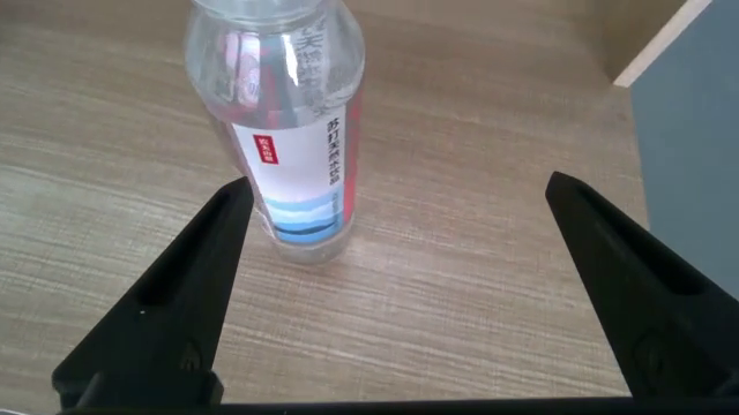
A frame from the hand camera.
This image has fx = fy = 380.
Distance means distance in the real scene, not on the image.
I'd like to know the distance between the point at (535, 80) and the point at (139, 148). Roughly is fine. 0.31 m
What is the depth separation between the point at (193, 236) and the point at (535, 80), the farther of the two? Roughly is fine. 0.22 m
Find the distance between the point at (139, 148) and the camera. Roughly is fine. 0.27 m
